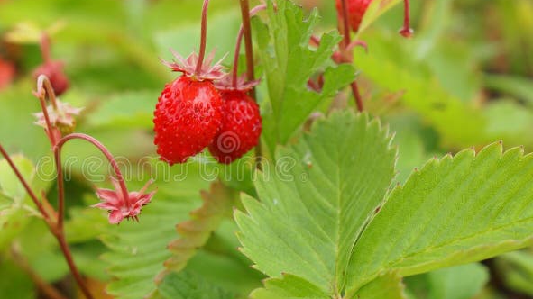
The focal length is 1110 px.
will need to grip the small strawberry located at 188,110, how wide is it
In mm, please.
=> 10 millimeters
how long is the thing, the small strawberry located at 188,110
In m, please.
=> 0.016 meters
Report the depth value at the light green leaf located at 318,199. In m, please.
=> 0.170 meters
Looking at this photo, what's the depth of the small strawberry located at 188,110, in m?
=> 0.163 meters
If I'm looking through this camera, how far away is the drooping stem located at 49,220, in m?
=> 0.178 meters
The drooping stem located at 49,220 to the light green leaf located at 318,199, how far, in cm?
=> 4.3 centimeters
